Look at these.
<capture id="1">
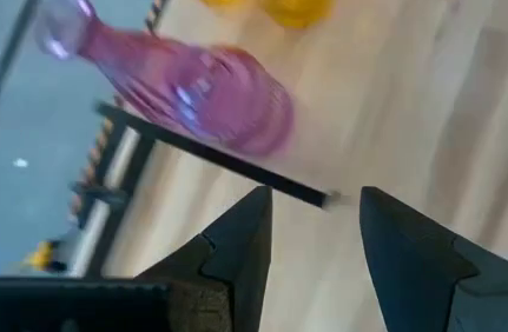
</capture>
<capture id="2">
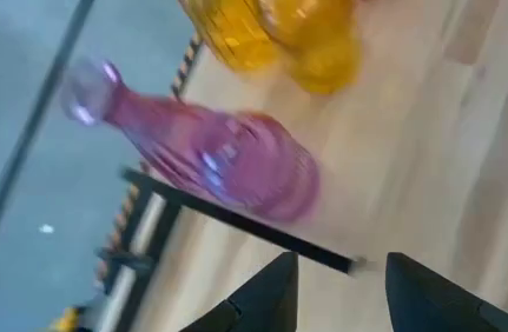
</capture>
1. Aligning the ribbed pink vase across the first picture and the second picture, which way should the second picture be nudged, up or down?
up
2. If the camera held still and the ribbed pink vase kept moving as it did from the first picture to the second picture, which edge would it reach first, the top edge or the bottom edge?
the bottom edge
